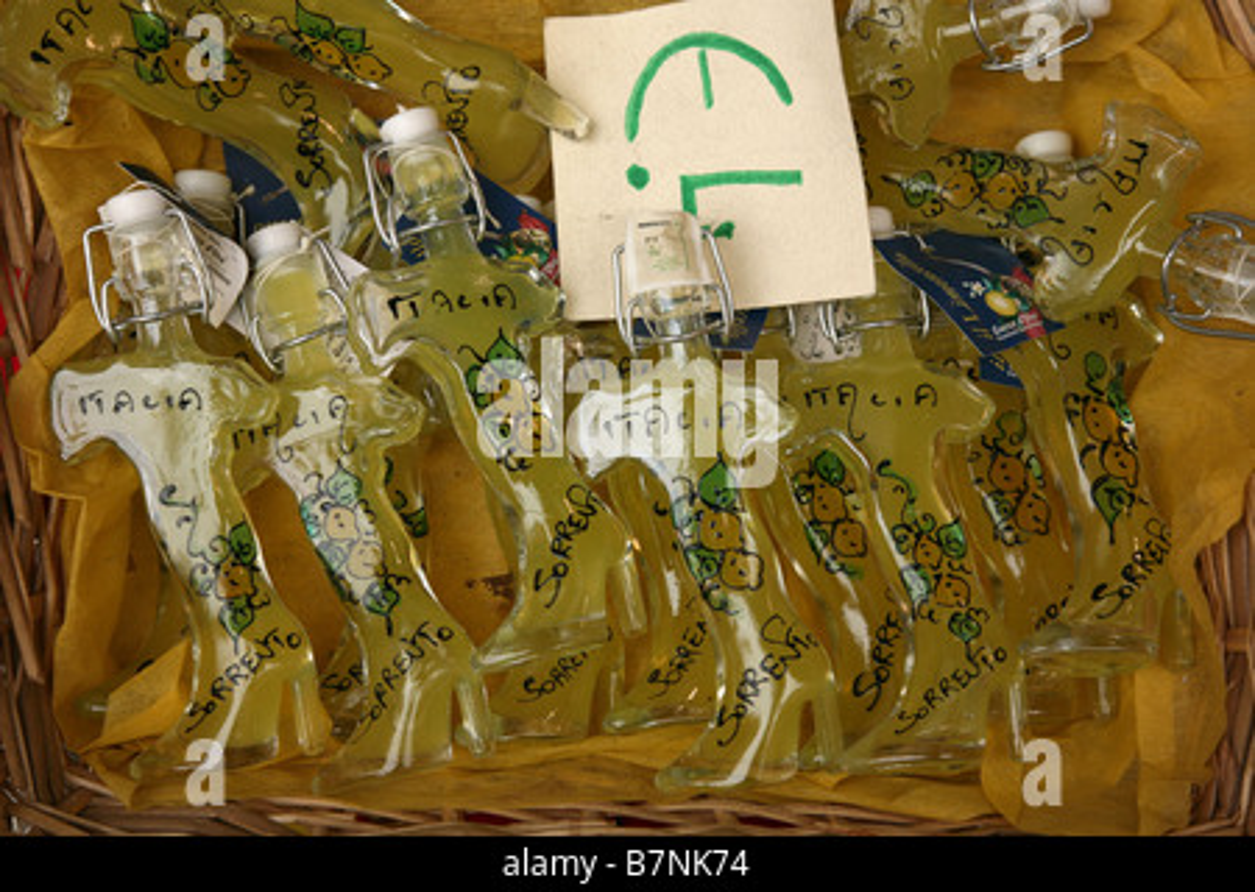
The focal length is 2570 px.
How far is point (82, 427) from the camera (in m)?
0.806
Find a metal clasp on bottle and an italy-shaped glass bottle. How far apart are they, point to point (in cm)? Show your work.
Metal clasp on bottle: pixel (154, 316), depth ≈ 80.2 cm
Italy-shaped glass bottle: pixel (191, 491), depth ≈ 80.4 cm
Difference in the image plane ≈ 5.6 cm
Depth difference = 80.4 − 80.2 = 0.2 cm
Straight-line distance = √(difference in the image plane² + depth difference²) = √(5.6² + 0.2²) = 5.6 cm
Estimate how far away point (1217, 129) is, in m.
0.860
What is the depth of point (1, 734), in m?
0.836
